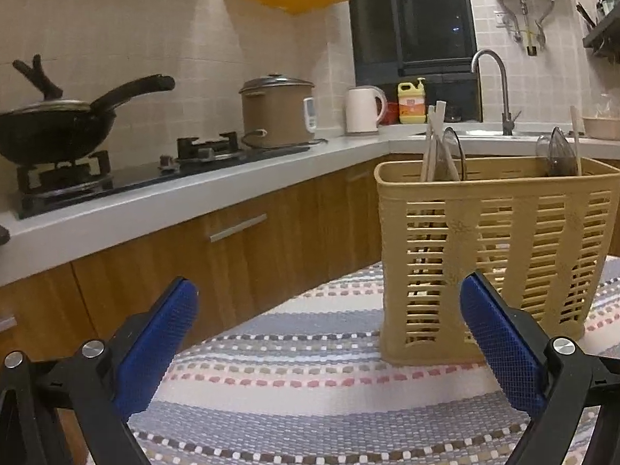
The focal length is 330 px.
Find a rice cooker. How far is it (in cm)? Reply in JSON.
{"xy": [277, 112], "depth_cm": 107.1}
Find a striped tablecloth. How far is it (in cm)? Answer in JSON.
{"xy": [330, 395], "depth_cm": 20.4}
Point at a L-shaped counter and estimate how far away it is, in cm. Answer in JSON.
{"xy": [202, 203], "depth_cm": 47.9}
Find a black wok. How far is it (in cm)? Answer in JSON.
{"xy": [58, 133], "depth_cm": 42.1}
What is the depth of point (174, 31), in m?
0.993
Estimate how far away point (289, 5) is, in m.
1.423
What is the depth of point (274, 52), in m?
1.465
